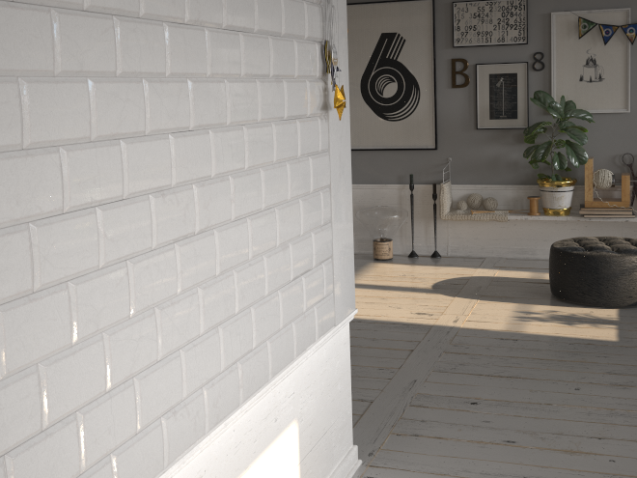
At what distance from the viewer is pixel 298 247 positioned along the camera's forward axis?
2.59 meters

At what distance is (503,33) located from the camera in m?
6.66

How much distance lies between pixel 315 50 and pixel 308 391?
1088 mm

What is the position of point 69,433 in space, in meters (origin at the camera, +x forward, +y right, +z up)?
(1.55, -0.44, -0.34)

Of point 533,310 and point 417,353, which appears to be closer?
point 417,353

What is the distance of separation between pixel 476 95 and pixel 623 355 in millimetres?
2995

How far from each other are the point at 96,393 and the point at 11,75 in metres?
0.61

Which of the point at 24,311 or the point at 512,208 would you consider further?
the point at 512,208

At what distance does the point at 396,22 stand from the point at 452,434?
14.0ft

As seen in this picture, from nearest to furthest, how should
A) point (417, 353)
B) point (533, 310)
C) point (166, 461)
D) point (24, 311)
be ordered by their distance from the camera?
point (24, 311)
point (166, 461)
point (417, 353)
point (533, 310)

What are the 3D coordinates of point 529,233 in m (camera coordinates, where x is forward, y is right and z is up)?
(6.89, 1.70, 0.05)

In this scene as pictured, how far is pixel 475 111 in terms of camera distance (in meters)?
6.86

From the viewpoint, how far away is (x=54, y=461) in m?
1.51

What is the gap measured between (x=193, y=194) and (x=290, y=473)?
3.58ft

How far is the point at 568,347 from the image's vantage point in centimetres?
458

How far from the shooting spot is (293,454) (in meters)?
2.67

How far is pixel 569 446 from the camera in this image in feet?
11.0

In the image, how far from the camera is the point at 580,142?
6212 millimetres

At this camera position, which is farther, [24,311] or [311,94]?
[311,94]

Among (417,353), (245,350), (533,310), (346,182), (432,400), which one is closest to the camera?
(245,350)

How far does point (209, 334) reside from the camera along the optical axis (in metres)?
2.06

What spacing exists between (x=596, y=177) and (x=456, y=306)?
5.76ft

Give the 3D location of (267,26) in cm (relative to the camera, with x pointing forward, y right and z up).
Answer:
(232, -14, 58)
